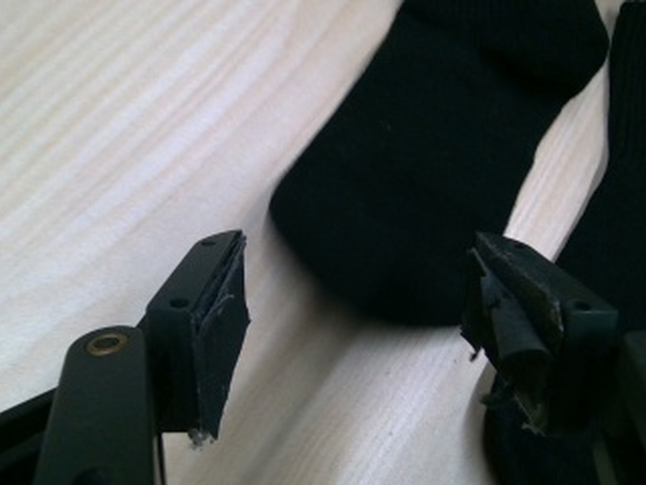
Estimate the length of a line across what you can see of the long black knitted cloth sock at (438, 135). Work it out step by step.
Physical span: about 8.1 cm
Edge pixels: (353, 88), (521, 181)
Span in pixels = sqrt((521 - 353)^2 + (181 - 88)^2) = 192 px
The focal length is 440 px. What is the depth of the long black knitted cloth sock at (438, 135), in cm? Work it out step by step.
Depth = focal length * physical span / span in pixels = 440 * 8.1 / 192 = 18.6 cm
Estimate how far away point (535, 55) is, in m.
0.207
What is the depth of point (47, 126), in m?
0.160
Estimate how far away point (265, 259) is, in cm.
15.8
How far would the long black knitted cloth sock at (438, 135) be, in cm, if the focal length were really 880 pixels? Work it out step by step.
Depth = focal length * physical span / span in pixels = 880 * 8.1 / 192 = 37.1 cm
